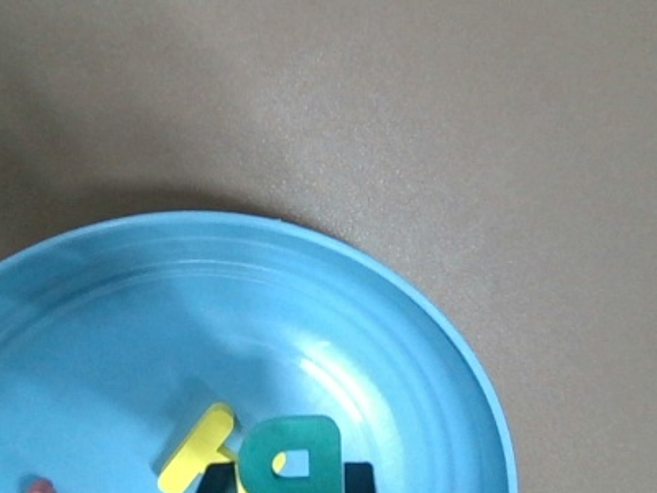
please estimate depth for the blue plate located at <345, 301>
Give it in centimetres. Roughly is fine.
About 19 centimetres
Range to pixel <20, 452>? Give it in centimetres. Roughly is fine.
About 19 centimetres
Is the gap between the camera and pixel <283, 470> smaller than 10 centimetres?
No
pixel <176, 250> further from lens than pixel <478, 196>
No
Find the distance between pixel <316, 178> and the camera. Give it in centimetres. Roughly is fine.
About 20 centimetres
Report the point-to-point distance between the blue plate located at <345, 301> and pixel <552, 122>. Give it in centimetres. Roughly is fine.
About 9 centimetres
